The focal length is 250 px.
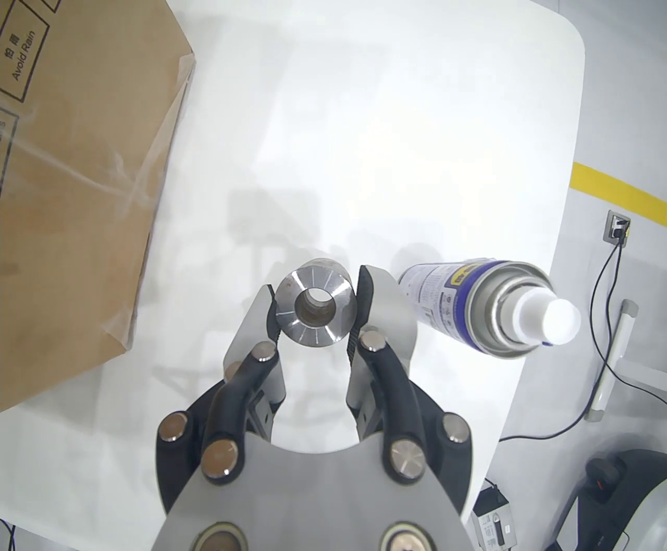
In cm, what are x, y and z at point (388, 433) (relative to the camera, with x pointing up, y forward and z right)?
(-3.7, 6.2, 1.7)

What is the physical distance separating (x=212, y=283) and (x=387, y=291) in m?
0.145

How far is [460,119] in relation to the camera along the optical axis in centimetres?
18.7

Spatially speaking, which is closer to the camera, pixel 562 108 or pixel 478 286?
pixel 478 286

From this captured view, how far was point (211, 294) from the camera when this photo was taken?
0.199m

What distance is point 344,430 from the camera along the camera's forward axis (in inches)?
8.33

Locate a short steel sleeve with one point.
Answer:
(313, 300)

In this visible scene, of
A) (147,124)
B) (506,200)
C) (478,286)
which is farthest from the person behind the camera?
(506,200)

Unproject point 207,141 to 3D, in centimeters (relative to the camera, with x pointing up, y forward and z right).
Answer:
(10.7, 18.7, -8.6)

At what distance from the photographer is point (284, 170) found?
19.0 cm

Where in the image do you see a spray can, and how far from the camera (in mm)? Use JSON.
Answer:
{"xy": [464, 307], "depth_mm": 112}

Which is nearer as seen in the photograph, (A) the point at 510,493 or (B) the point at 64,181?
(B) the point at 64,181

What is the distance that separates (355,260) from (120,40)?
0.189 meters

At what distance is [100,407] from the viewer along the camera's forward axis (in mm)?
207

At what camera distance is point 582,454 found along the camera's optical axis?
2.832 feet

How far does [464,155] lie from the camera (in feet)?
0.623

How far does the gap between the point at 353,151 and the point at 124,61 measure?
147mm

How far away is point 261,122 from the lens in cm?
18.6

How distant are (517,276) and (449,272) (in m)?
0.036
